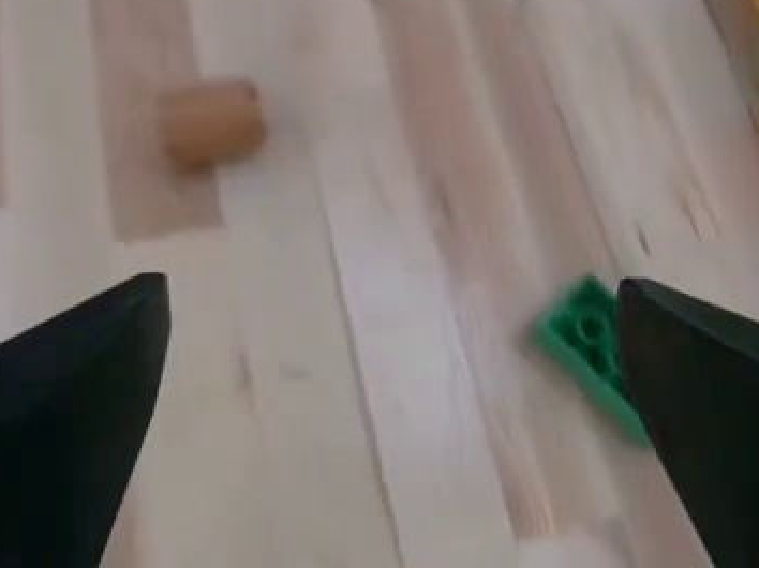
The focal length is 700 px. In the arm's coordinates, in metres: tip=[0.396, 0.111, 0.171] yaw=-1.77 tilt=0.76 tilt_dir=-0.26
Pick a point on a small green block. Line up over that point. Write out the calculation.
Small green block: pixel (575, 331)
Going straight down, the gripper lands at: (330, 409)
Error right in the picture ≈ 0.097 m
Error up in the picture ≈ 0.030 m
Picture right, in the arm's axes = (cos(yaw), sin(yaw)) = (cos(-1.77), sin(-1.77)) = (-0.198, -0.980)
Picture up, in the arm's axes = (-sin(yaw), cos(yaw)) = (0.980, -0.198)
Move = error right × picture right + error up × picture up = 0.097 × (-0.198, -0.980) + 0.030 × (0.980, -0.198) = (0.010, -0.101) m
Target = tip + move = (0.396, 0.111) + (0.010, -0.101) = (0.406, 0.010) m
Distance to move = √(0.010² + (-0.101)²) = 0.101 m
Already lined up (within 0.02 m)? 0.101 ≥ 0.02, so no
